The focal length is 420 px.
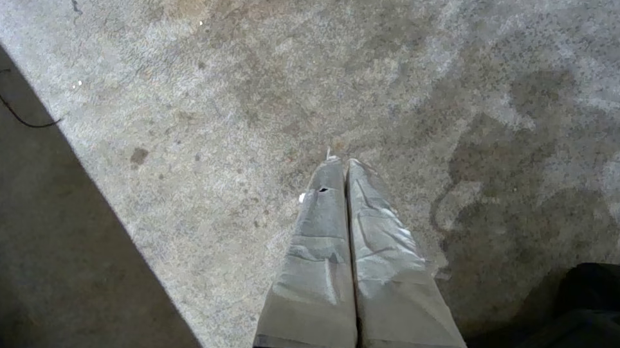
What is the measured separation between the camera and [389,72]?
501 mm

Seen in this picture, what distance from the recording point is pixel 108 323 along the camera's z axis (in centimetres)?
55.2

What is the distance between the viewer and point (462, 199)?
51.6cm

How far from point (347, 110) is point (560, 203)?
0.940 feet

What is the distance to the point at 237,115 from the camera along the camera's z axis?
1.683ft

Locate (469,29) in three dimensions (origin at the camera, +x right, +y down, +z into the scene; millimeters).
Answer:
(185, -168, 492)

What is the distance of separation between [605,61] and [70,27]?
63.7cm

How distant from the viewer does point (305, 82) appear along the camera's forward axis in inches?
19.91

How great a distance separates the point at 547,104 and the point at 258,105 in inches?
13.54

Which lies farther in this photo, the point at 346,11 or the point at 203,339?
the point at 203,339

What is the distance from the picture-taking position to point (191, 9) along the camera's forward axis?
0.50m

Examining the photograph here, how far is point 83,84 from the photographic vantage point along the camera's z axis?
0.52 m

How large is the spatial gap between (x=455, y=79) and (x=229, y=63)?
0.27 meters

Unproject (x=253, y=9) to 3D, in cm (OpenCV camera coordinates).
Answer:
(-6.7, -19.4, 49.8)

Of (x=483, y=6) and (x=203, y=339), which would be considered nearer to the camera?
(x=483, y=6)

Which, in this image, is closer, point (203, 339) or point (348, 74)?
point (348, 74)

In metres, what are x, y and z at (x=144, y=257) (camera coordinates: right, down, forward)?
(-0.218, 0.110, 0.539)

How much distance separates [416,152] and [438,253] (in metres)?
0.13

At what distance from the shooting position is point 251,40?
0.50 meters

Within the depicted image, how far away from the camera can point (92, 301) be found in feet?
1.80

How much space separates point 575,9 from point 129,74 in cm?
52.9
